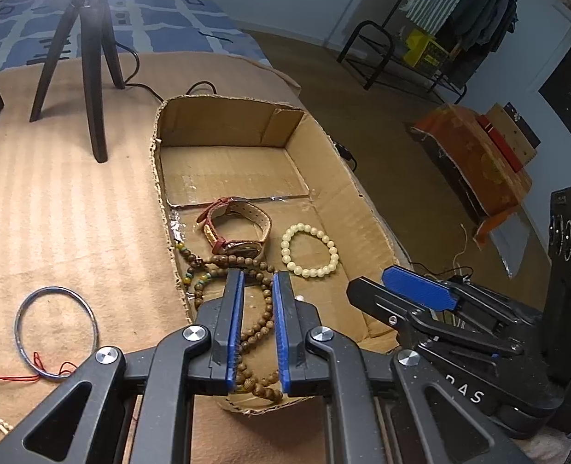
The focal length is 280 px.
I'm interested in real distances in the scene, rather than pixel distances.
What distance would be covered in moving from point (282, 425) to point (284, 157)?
284 millimetres

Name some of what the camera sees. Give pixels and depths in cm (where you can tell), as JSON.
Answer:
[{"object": "tripod", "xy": [90, 55], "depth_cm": 17.0}, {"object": "brown-strap watch", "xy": [237, 229], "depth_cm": 25.6}, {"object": "blue bangle", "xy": [55, 331]}, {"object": "cardboard box", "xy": [366, 211], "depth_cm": 26.1}, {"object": "pale bead bracelet", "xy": [311, 250]}, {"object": "long wooden bead strand", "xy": [256, 326]}]

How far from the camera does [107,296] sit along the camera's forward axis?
7.07 inches

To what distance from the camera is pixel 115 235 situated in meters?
0.206

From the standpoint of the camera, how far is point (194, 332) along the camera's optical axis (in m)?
0.078

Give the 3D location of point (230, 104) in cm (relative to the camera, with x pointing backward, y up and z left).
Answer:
(-26.2, 12.9, 5.3)

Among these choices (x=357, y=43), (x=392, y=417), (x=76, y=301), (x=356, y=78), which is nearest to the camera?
(x=392, y=417)

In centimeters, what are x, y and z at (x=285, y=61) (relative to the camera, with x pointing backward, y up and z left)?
(-131.4, 89.6, -1.7)

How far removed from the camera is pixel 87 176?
0.218m

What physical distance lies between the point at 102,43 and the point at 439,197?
1371 millimetres

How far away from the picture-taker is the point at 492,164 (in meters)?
1.114

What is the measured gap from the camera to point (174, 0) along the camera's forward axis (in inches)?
22.44

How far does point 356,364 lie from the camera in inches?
2.75

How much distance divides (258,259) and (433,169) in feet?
4.689

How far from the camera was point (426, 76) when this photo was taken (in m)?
1.765

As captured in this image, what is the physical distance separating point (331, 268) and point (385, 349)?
97mm

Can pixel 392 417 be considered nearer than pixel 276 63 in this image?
Yes

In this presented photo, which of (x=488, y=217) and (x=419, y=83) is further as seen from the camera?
(x=419, y=83)
